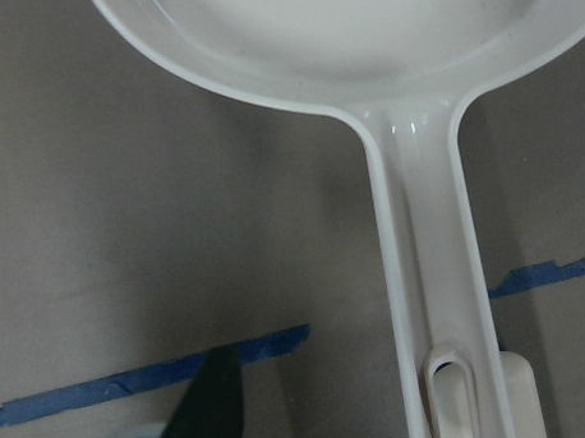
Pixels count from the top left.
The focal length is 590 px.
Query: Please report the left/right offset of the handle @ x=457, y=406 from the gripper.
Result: Right 13 millimeters.
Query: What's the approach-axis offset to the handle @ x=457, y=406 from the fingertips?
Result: 14 millimeters.
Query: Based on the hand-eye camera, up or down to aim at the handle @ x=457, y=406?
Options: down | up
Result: down
